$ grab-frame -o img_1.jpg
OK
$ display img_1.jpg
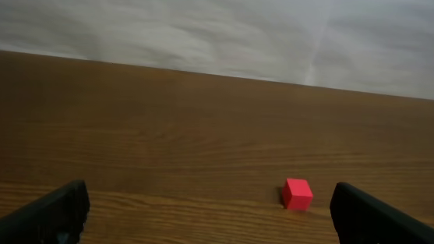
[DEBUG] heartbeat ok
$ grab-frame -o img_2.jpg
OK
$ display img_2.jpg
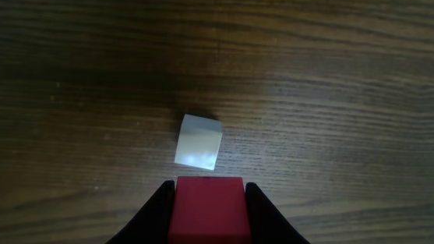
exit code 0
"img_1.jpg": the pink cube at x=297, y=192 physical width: 3.6 centimeters
